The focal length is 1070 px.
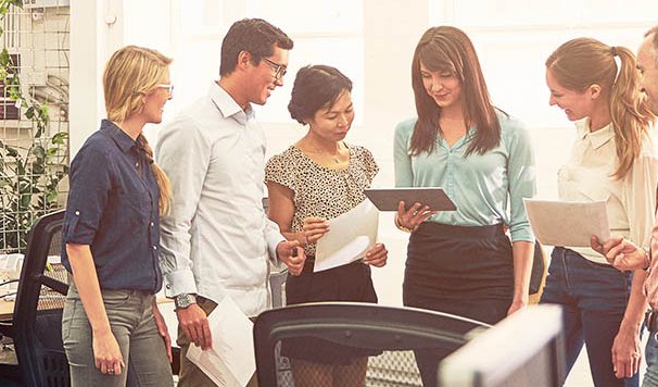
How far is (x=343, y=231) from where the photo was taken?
3113mm

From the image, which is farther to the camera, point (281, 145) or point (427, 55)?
point (281, 145)

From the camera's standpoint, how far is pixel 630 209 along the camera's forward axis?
10.2 feet

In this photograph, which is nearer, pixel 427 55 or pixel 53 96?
pixel 427 55

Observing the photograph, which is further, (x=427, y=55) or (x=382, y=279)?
(x=382, y=279)

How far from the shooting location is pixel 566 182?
3.32 meters

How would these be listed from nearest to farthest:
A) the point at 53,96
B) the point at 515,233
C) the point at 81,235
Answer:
the point at 81,235
the point at 515,233
the point at 53,96

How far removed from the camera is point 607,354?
3123mm

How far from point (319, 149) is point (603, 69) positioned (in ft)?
2.91

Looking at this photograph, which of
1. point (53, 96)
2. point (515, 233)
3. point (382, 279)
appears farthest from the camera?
point (53, 96)

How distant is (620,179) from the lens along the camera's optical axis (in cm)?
314

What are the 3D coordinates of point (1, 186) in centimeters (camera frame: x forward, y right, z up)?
(598, -184, 4)

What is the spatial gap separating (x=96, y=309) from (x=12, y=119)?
12.5 ft

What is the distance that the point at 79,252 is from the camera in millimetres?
2696

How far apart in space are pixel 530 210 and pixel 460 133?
0.34 meters

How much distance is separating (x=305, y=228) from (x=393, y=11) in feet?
7.00

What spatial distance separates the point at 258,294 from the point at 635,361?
109cm

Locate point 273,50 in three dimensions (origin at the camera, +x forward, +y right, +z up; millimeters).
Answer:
(3020, -158, 404)

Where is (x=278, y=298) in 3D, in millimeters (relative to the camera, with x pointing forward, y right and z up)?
(4017, -190, -395)

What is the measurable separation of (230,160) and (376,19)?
7.65 feet

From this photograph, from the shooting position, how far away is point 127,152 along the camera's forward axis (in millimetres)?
2816

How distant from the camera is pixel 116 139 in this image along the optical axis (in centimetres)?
279

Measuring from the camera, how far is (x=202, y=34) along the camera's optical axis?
610 cm
